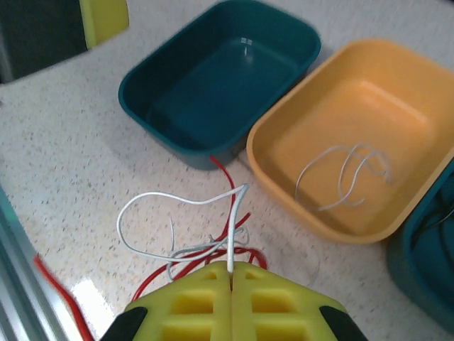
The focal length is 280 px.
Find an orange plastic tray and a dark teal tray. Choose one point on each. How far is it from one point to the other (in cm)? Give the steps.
Orange plastic tray: at (377, 94), depth ≈ 37.1 cm
Dark teal tray: at (201, 91), depth ≈ 39.1 cm
Offset in the image plane ≈ 23.9 cm
Depth offset = 39.1 - 37.1 = 2.0 cm
Total distance = √(offset in the image plane² + depth offset²) = √(23.9² + 2.0²) = 24.0 cm
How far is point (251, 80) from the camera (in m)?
0.396
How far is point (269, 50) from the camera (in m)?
0.413
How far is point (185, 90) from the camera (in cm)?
39.3
